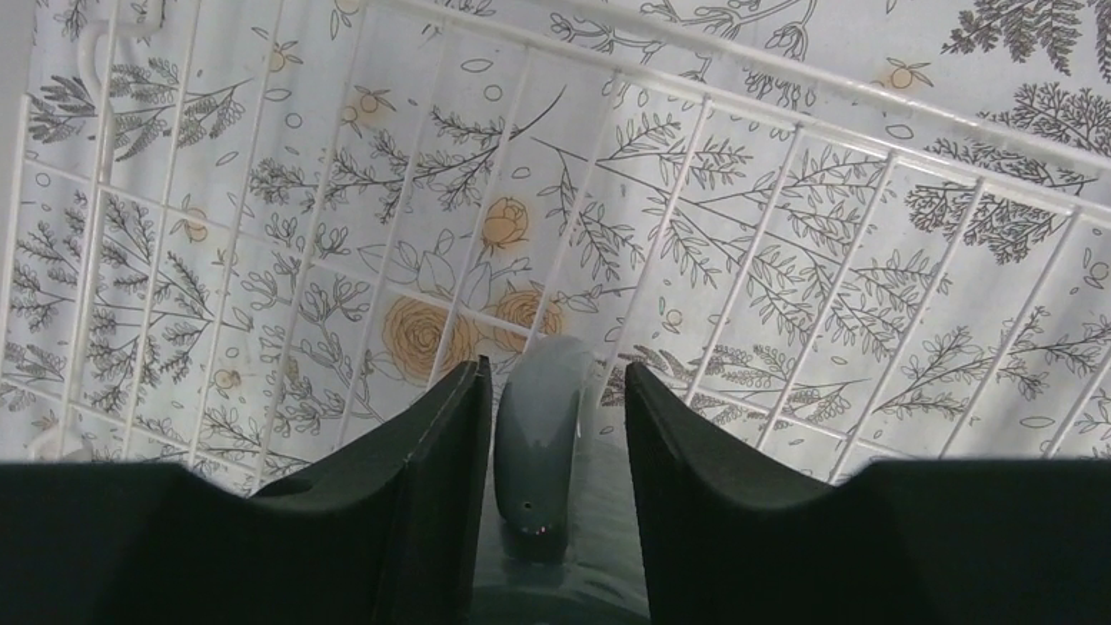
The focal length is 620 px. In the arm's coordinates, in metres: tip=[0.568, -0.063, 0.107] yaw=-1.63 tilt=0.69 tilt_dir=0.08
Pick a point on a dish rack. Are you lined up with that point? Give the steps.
Dish rack: pixel (785, 132)
Spot straight below the gripper: (583, 294)
Error right in the image ≈ 0.071 m
Error up in the image ≈ 0.060 m
Image right, in the arm's axes = (cos(yaw), sin(yaw)) = (cos(-1.63), sin(-1.63)) = (-0.059, -0.998)
Image up, in the arm's axes = (-sin(yaw), cos(yaw)) = (0.998, -0.059)
Move = error right × image right + error up × image up = 0.071 × (-0.059, -0.998) + 0.060 × (0.998, -0.059) = (0.056, -0.074) m
New position = tip + move = (0.568, -0.063) + (0.056, -0.074) = (0.624, -0.137) m
Distance to move = √(0.056² + (-0.074)²) = 0.093 m
Lined up (within 0.02 m)? 0.093 ≥ 0.02, so no
